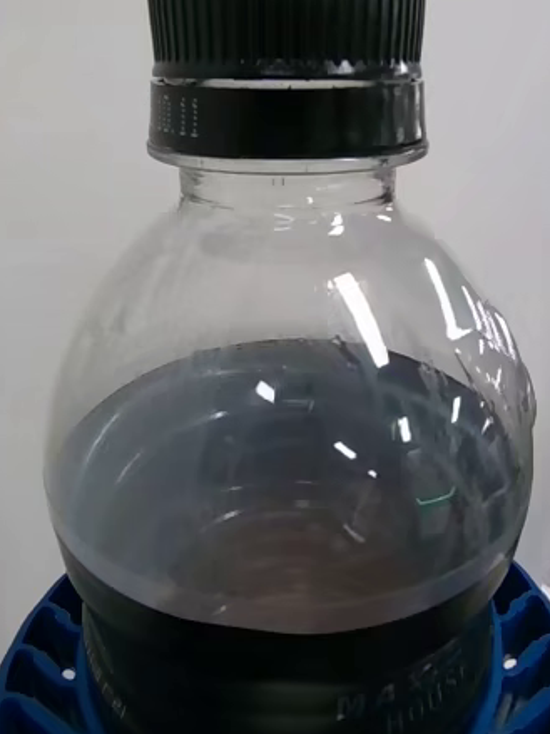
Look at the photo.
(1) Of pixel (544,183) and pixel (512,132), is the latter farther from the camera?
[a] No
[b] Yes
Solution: a
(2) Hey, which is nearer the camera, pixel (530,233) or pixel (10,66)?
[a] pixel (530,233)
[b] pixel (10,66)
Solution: b
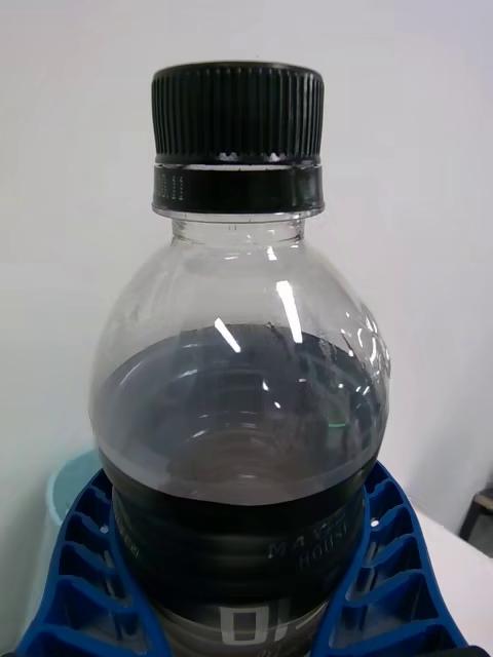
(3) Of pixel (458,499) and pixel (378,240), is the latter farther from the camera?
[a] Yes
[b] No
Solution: b
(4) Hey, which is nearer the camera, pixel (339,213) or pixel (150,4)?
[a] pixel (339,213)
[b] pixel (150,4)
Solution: b
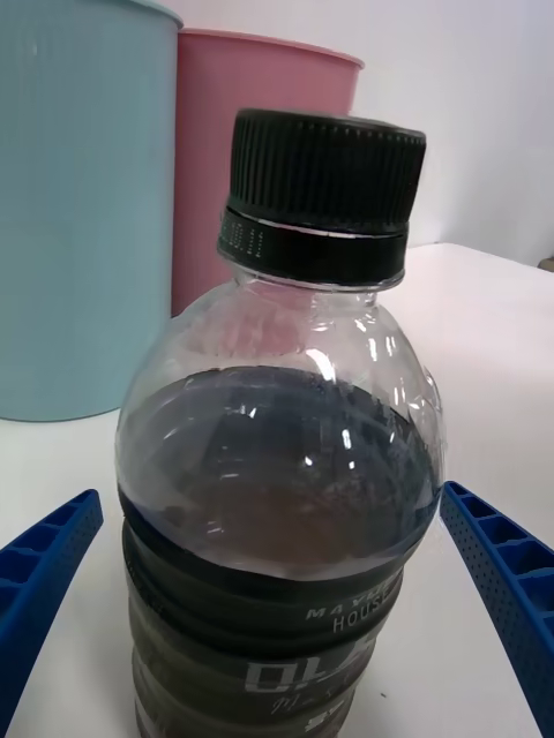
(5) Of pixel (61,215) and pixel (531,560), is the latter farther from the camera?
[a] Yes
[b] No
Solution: b
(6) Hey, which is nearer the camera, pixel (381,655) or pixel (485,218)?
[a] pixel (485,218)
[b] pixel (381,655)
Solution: b
